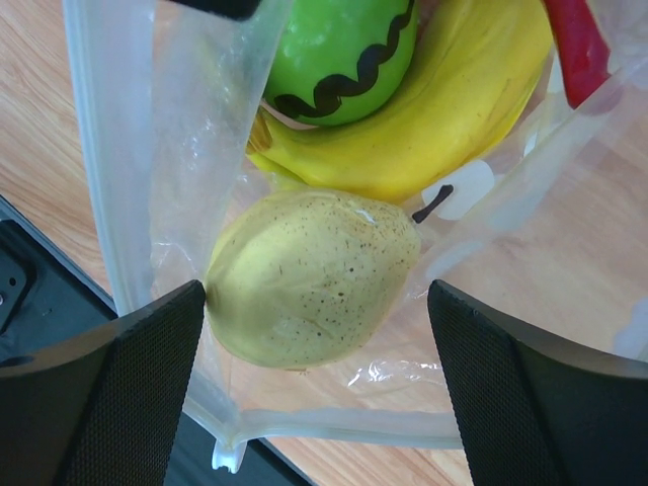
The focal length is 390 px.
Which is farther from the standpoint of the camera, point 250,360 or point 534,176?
point 534,176

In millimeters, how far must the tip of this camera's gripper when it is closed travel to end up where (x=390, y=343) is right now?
112

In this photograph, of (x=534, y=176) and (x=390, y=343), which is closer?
(x=534, y=176)

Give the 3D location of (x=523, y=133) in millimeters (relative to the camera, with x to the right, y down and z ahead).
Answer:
(110, -58, 210)

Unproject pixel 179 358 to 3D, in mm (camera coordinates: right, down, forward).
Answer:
(-44, 37, 124)

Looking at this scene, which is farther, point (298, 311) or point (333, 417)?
point (333, 417)

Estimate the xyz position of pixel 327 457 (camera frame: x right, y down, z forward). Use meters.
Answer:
(0.005, 0.145, 0.262)

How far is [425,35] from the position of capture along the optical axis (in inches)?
6.46

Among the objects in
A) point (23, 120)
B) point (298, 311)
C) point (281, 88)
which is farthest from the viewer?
point (23, 120)

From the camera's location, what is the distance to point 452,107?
15.8 cm

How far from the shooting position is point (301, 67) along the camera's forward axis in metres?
0.146

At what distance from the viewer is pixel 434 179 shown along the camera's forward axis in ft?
0.567

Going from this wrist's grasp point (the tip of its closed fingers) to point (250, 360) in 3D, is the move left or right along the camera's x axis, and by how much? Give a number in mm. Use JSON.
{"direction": "left", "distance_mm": 24}

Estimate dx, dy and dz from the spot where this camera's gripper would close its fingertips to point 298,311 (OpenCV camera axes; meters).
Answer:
(-0.006, 0.003, -0.016)

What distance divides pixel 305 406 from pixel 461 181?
6.84 inches

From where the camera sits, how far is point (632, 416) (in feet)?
0.177

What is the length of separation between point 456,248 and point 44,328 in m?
0.311

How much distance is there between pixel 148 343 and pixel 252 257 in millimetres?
45

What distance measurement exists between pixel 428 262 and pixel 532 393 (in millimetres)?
152

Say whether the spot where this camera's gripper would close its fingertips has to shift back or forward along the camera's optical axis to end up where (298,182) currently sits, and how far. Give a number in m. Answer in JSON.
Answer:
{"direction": "forward", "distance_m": 0.034}

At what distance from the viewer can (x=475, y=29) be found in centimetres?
15.3

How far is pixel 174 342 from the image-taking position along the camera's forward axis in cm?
12.0

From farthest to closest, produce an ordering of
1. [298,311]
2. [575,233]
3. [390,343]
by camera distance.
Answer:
[390,343], [575,233], [298,311]

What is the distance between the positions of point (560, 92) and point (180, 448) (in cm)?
33.3

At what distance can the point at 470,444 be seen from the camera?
11.1cm

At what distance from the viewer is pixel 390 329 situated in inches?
9.50

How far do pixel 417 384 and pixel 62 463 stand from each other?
0.680 feet
